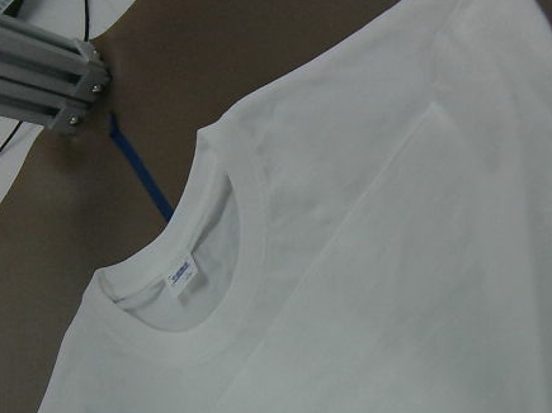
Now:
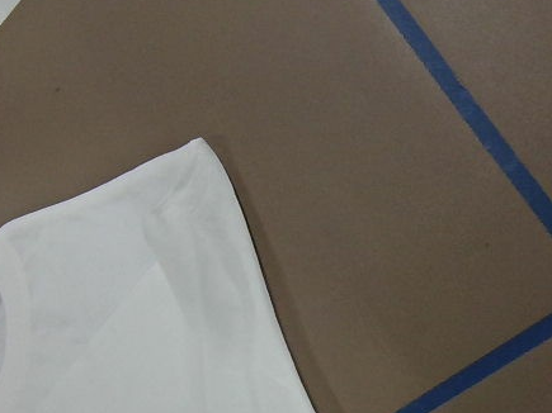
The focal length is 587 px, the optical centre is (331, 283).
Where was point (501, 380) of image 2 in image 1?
out of view
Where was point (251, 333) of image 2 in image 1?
out of view
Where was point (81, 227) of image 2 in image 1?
[327, 89]
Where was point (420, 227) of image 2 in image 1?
out of view
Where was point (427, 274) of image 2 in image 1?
out of view
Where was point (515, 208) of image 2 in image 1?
out of view
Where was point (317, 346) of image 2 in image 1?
out of view
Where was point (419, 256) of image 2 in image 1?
out of view
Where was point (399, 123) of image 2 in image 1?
out of view
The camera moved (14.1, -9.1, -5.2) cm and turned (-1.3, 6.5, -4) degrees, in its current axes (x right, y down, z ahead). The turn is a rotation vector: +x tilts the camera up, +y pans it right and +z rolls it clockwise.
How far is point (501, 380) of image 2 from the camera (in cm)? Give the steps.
Match in image 1: out of view, so can't triangulate
Depth by eye ≈ 30.7 cm
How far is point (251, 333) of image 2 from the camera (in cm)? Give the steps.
Match in image 1: out of view, so can't triangulate
Depth by eye ≈ 35.9 cm
